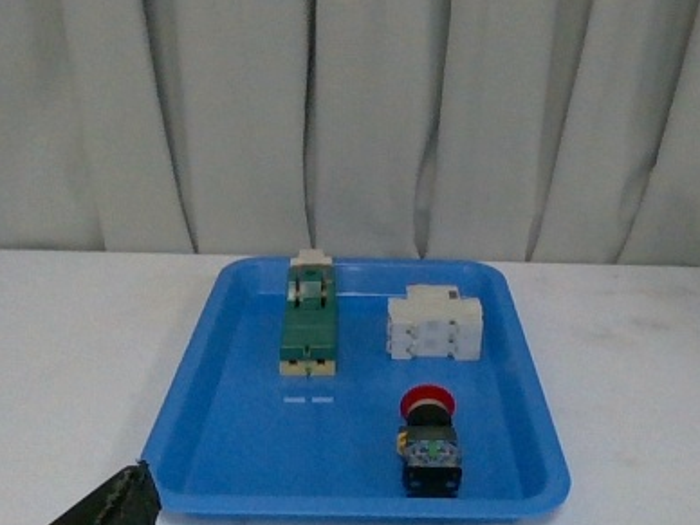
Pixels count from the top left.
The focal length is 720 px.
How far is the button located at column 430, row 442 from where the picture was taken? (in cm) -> Approximately 45.1 cm.
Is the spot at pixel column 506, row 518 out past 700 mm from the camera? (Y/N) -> N.
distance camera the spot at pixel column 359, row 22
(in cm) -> Approximately 63.5 cm.
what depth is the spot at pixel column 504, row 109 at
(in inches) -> Approximately 26.3 in.
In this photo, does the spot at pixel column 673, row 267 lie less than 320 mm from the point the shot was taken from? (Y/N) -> N.
